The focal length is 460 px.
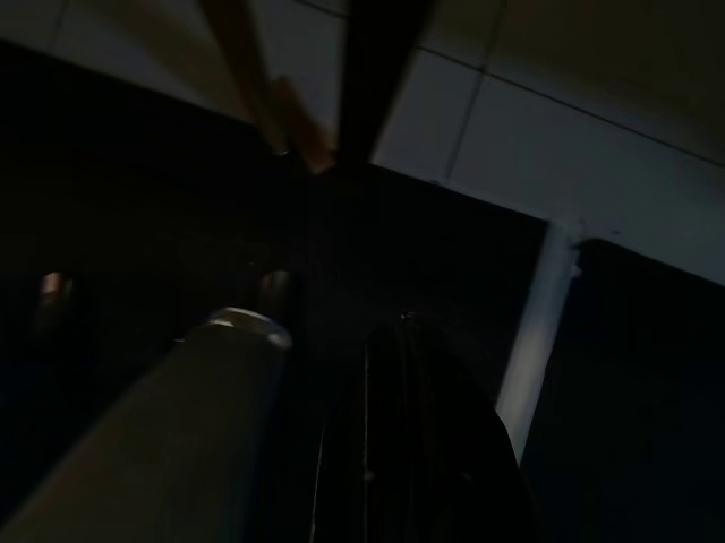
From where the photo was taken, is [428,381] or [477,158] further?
[477,158]

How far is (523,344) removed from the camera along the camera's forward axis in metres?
0.660

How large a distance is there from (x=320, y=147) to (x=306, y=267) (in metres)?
0.170

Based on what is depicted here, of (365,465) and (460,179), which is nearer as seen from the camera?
(365,465)

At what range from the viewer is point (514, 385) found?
65.7 centimetres

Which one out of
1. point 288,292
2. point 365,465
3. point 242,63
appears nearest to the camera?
point 365,465

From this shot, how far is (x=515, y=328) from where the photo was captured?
25.98 inches

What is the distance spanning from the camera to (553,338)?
661 mm

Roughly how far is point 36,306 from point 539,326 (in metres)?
0.696

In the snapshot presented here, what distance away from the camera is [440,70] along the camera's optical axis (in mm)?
662

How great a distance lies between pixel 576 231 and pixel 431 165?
0.236 metres

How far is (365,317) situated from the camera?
63.9 cm

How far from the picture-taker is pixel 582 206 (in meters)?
0.676

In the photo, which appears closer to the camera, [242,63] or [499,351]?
[242,63]

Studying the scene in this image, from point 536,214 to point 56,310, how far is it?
68.5 centimetres

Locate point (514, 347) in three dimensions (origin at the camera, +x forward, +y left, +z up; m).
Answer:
(0.659, -0.219, -0.122)

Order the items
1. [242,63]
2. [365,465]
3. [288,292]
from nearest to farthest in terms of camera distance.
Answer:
[365,465] → [242,63] → [288,292]

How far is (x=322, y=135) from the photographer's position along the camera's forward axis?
64.5cm

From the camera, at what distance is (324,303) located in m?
0.635

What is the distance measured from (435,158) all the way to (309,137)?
0.596ft

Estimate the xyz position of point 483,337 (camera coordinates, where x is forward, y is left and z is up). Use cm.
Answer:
(65.5, -17.2, -10.7)

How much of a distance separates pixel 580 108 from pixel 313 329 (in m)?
0.521

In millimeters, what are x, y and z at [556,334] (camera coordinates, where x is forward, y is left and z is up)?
(661, -281, -103)
